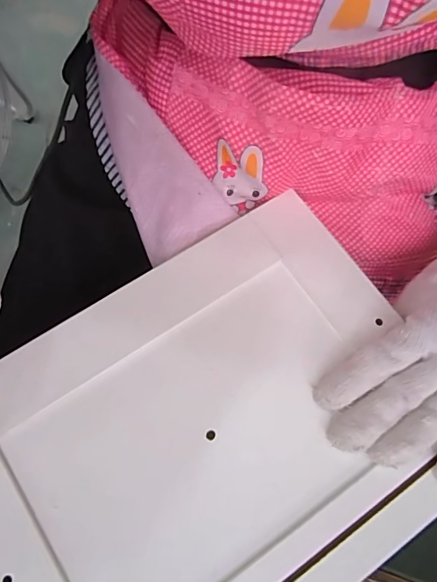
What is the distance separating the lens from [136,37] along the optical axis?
302 millimetres

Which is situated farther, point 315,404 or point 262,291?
point 262,291

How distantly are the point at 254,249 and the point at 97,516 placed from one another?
0.191 metres

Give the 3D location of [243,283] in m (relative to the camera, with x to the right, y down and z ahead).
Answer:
(0.017, -0.003, 0.283)

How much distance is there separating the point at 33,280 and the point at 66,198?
75 millimetres

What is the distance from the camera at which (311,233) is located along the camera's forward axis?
0.295 m

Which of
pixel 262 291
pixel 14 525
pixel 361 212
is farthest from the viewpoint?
pixel 361 212

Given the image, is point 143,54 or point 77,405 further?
point 143,54

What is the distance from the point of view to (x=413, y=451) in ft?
0.764

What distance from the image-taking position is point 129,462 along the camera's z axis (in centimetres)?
24.3

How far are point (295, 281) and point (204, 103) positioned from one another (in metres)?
0.127

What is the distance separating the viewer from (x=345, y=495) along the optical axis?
23.7 cm

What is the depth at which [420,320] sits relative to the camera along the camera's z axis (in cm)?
24.7

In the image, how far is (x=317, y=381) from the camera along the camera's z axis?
0.261 meters

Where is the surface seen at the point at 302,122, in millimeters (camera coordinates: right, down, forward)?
(49, -97, 256)

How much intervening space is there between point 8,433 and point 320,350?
19.6cm

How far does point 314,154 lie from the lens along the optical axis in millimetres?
274

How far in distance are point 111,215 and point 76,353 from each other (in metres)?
0.130

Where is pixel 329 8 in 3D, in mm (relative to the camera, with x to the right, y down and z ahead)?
(45, -113, 181)

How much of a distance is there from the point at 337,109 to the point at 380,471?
0.679 feet

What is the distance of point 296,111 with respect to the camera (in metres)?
0.250

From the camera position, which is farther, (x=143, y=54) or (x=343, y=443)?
(x=143, y=54)

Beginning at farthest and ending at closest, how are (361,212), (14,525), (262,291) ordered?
(361,212), (262,291), (14,525)
